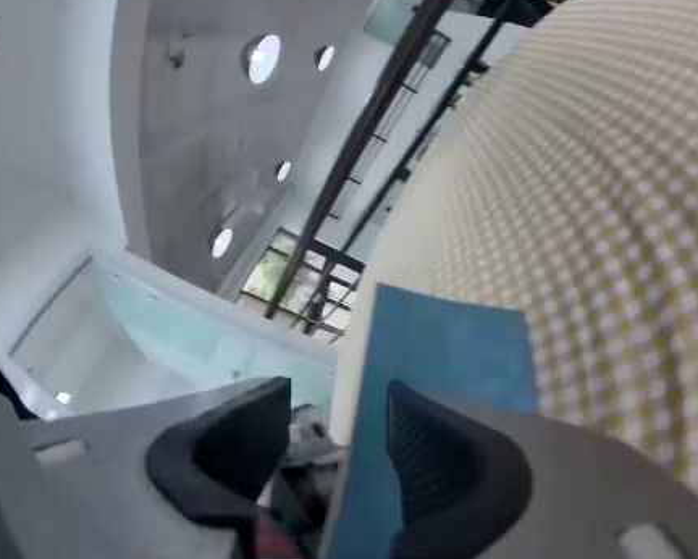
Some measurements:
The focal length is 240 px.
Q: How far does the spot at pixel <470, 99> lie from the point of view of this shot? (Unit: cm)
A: Close to 48.5cm.
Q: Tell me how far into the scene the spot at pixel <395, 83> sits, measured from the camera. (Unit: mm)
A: I'd say 670mm.
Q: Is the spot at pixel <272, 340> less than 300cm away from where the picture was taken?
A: Yep.
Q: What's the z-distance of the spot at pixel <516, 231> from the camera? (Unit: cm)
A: Close to 25.8cm.
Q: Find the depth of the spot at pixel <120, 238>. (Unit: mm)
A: Estimated at 1394mm.
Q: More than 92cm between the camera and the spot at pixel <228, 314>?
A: Yep.
